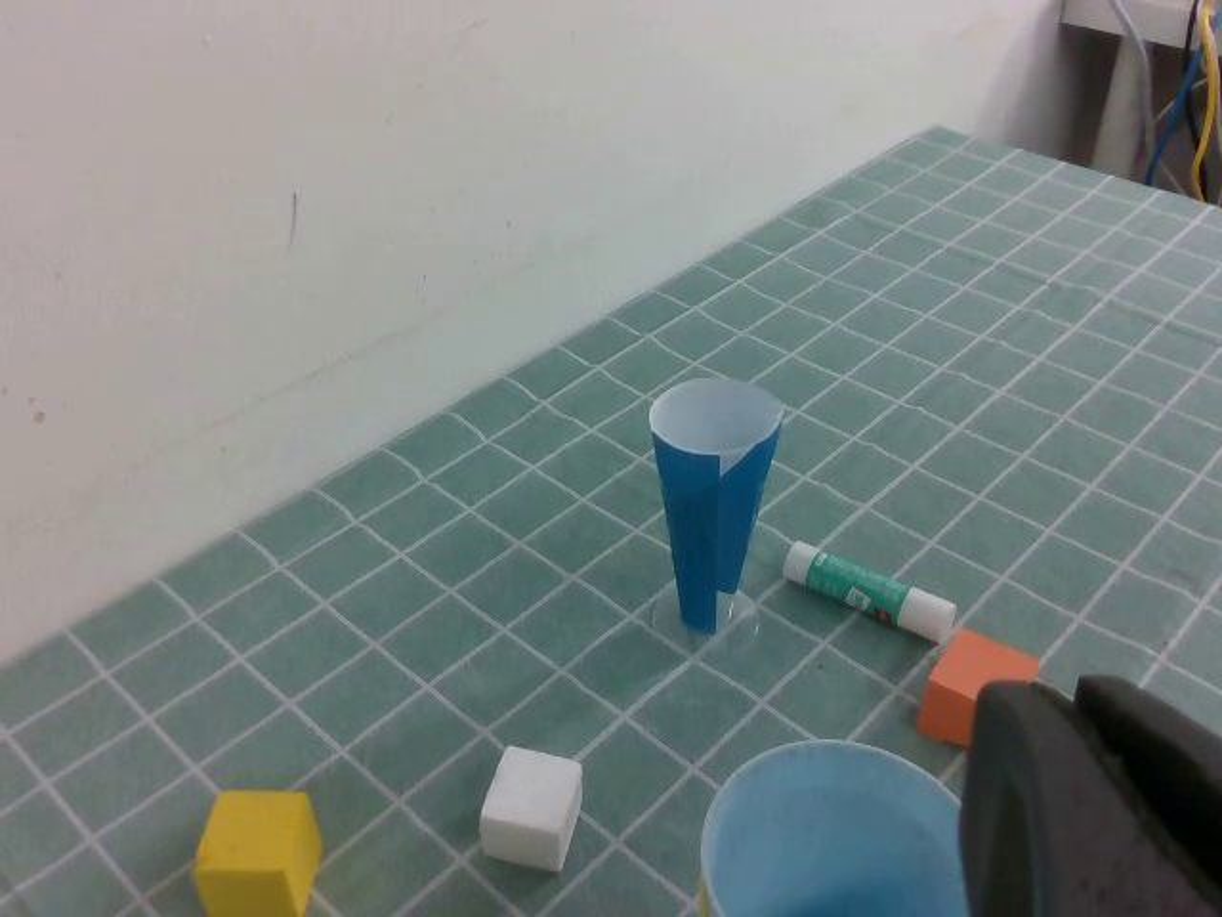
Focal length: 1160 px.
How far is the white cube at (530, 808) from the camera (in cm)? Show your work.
Actual span ≈ 4.2 cm
Edges: (517, 861), (544, 756)
Span in pixels = √((544 − 517)² + (861 − 756)²) = 108 px
Depth = focal length × actual span ÷ span in pixels = 1160 × 4.2 ÷ 108 = 45.1 cm
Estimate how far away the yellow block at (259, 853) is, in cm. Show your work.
Actual span ≈ 4.8 cm
Edges: (197, 853), (319, 853)
Span in pixels = 319 − 197 = 122 px
Depth = focal length × actual span ÷ span in pixels = 1160 × 4.8 ÷ 122 = 45.6 cm
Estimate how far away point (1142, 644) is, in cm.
56.2
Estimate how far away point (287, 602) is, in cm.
60.0
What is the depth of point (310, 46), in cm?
56.0
